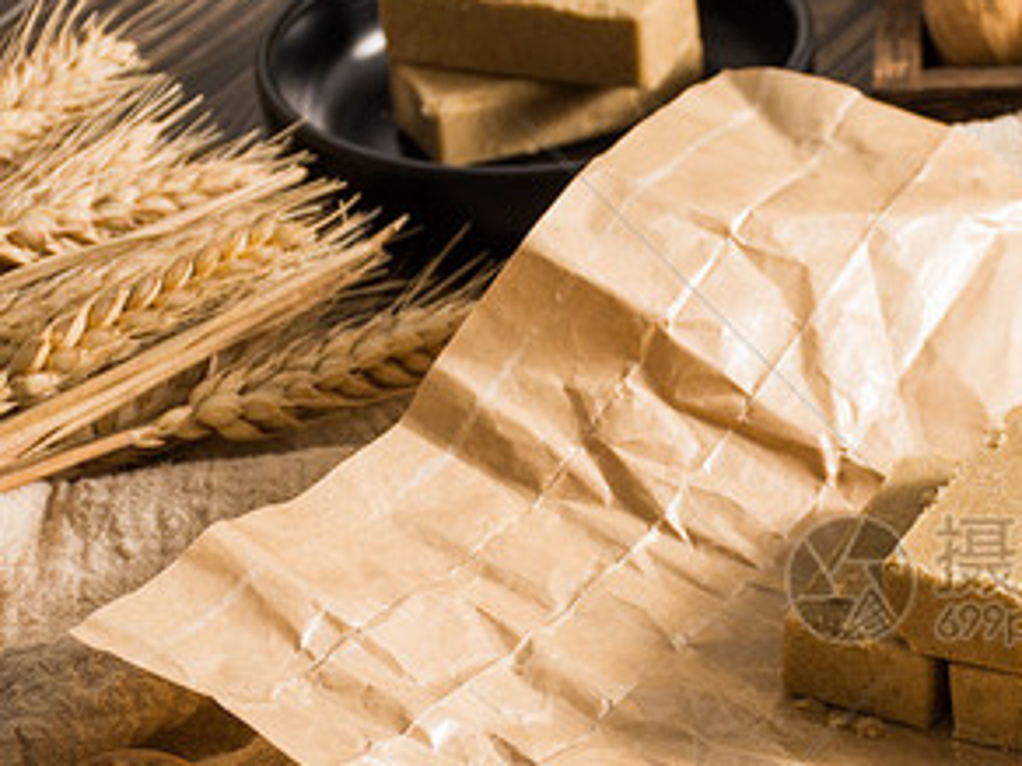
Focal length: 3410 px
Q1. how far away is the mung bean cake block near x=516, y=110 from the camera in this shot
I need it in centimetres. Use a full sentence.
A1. Seen from the camera, the mung bean cake block near x=516, y=110 lies at a depth of 78.4 centimetres.

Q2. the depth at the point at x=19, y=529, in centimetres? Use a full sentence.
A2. The point at x=19, y=529 sits 69.4 centimetres from the camera.

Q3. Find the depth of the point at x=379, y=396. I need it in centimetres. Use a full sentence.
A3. The image puts the point at x=379, y=396 at a depth of 72.1 centimetres.

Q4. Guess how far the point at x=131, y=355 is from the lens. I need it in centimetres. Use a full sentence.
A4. The z-distance from the camera to the point at x=131, y=355 is 68.7 centimetres.

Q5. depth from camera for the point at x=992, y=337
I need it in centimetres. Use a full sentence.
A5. The distance between the lens and the point at x=992, y=337 is 72.4 centimetres.

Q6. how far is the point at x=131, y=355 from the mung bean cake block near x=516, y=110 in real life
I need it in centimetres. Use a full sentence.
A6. The mung bean cake block near x=516, y=110 and the point at x=131, y=355 sit about 13.2 centimetres from each other.

